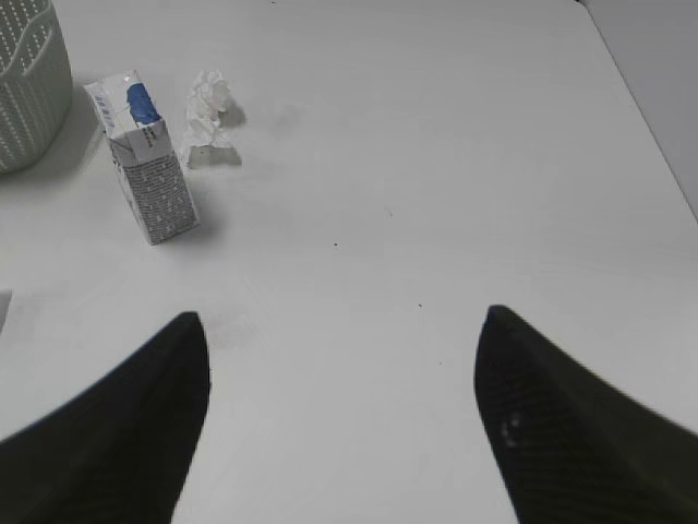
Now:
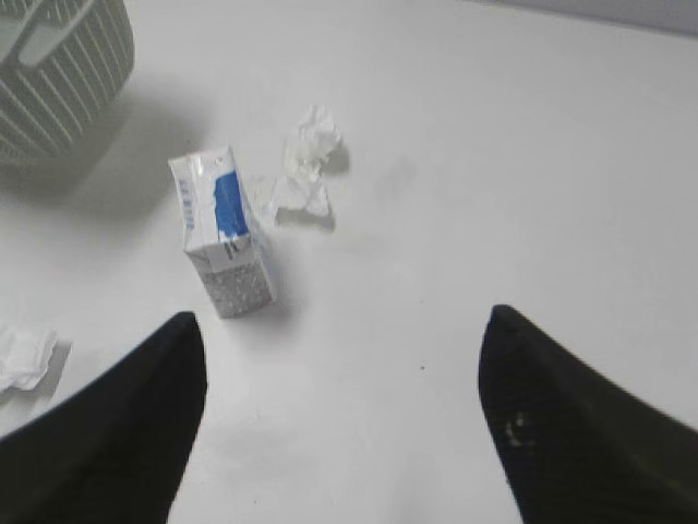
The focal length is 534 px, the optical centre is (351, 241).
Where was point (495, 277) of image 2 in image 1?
[384, 172]
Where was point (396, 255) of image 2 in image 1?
[299, 172]
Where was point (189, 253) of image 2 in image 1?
[113, 141]
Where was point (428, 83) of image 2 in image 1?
[299, 56]
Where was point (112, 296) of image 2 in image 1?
[44, 246]
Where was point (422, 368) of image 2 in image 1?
[338, 244]
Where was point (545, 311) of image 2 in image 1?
[429, 186]
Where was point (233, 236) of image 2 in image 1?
[150, 123]
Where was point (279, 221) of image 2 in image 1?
[191, 166]
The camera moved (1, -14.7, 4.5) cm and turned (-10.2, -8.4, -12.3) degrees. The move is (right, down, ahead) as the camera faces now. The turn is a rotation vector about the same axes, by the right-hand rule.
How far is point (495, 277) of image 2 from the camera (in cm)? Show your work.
Match in image 1: (384, 172)
Lens distortion: small
Corrected for the turn = (384, 172) rotated by (10.2, 8.4, 12.3) degrees = (492, 88)
Parallax in y = 88 - 277 = -189 px
Pixels from centre = 88 - 241 = -153 px
Depth = (focal length * move down - pixels from centre * move ahead) / parallax = (534 * (-14.7) - (-153) * 4.5) / (-189) = (-7849.8 - (-688.5)) / (-189) = -7161.3 / (-189) = 37.9 cm
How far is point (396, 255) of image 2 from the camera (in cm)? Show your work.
Match in image 1: (299, 172)
Lens distortion: small
Corrected for the turn = (299, 172) rotated by (10.2, 8.4, 12.3) degrees = (404, 71)
Parallax in y = 71 - 255 = -184 px
Pixels from centre = 71 - 241 = -170 px
Depth = (focal length * move down - pixels from centre * move ahead) / parallax = (534 * (-14.7) - (-170) * 4.5) / (-184) = (-7849.8 - (-765)) / (-184) = -7084.8 / (-184) = 38.5 cm
